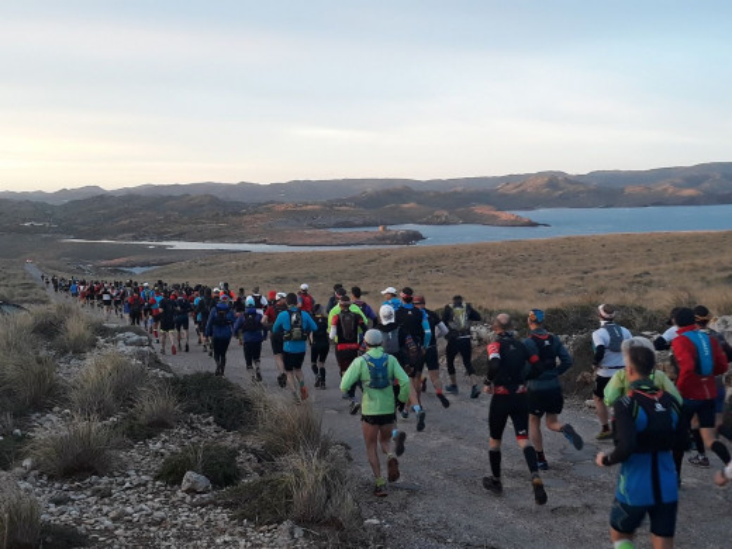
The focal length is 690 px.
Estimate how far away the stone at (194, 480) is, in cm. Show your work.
Opposite edges: (180, 485), (211, 485)
Actual span ~ 32.3 cm
Span in pixels = 211 - 180 = 31 px
Distance from the camera = focal length * actual span / span in pixels = 690 * 32.3 / 31 = 718.9 cm
